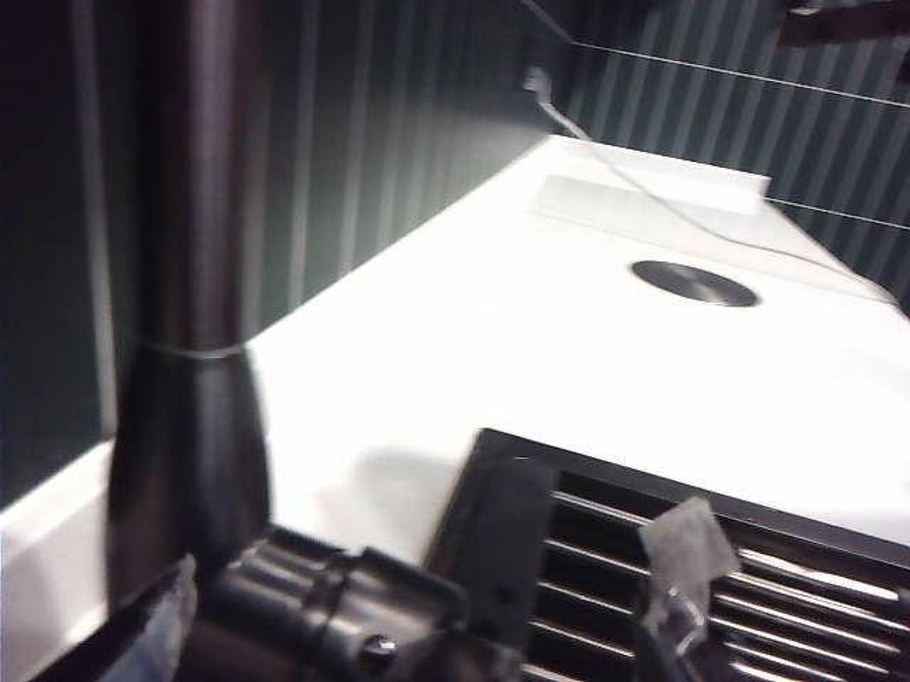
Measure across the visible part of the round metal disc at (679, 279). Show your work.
Actual size ~ 16.1 cm
Endpoints: (631, 267), (757, 299)
Apparent size = sqrt((757 - 631)**2 + (299 - 267)**2) = 130 px
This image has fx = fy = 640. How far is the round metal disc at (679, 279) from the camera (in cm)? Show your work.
Distance from the camera = focal length * actual size / apparent size = 640 * 16.1 / 130 = 79.3 cm
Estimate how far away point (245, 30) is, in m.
0.12
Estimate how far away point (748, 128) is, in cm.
174.0
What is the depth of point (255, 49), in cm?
12.7
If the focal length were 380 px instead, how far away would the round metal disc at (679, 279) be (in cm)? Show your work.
Distance from the camera = focal length * actual size / apparent size = 380 * 16.1 / 130 = 47.1 cm
